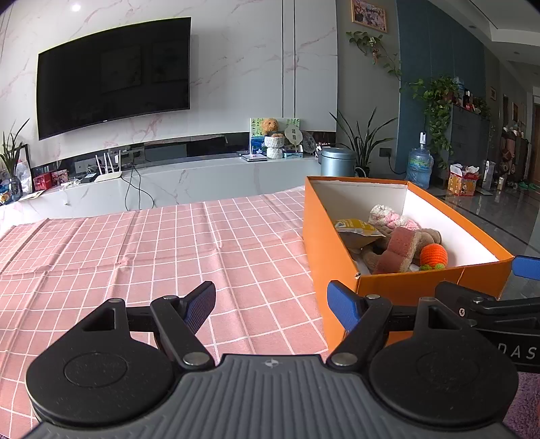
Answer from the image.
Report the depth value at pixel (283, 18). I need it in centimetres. About 145.9 cm.
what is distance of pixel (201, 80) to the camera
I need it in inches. Roughly 59.9 in.
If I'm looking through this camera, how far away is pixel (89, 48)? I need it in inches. Roughly 41.2 in from the viewpoint.
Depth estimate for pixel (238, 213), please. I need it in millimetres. 588 mm or so.
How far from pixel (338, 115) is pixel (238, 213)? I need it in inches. 69.1 in or so.
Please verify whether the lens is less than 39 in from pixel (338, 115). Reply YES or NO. NO
